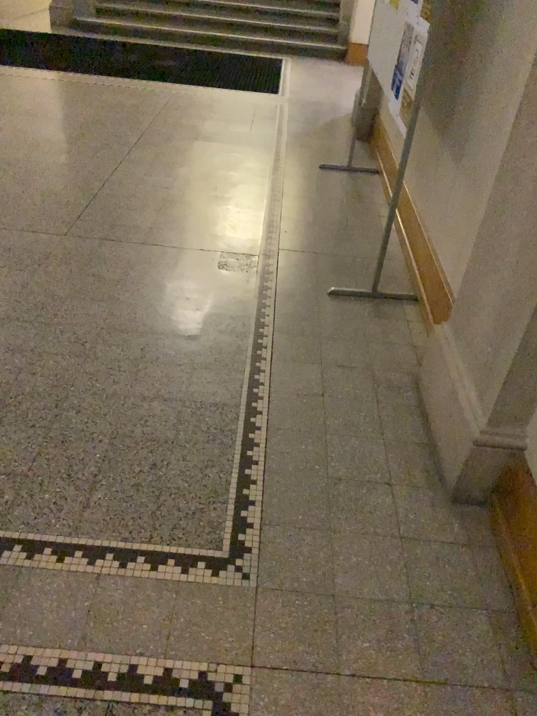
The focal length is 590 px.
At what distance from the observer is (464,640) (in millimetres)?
1457

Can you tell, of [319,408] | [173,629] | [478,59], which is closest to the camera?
[173,629]

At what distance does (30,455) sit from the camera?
71.9 inches

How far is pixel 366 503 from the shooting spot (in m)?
1.78

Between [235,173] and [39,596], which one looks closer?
[39,596]

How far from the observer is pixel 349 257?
10.4 feet

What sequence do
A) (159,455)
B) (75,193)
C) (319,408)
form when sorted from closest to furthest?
(159,455)
(319,408)
(75,193)

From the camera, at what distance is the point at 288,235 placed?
10.9 feet

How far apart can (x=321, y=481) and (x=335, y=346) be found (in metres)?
0.76

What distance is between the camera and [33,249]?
9.63ft

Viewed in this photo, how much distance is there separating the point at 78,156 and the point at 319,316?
7.93 feet

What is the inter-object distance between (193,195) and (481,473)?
2.58 m

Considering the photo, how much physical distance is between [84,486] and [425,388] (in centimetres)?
118

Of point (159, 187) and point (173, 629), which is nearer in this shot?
point (173, 629)

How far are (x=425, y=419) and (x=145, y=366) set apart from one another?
1.05 metres

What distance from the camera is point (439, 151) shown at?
2.77 m

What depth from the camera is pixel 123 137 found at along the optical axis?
4.57 metres

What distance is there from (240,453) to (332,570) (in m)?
0.50

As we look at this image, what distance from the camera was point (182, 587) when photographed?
4.92ft

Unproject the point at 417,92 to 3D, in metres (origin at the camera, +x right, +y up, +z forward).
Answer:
(0.60, 1.04, 2.38)

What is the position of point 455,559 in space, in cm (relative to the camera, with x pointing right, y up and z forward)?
(52, -58, 164)

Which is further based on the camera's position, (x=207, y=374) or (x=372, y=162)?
(x=372, y=162)

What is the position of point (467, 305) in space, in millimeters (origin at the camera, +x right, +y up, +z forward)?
(641, 146, 1900)
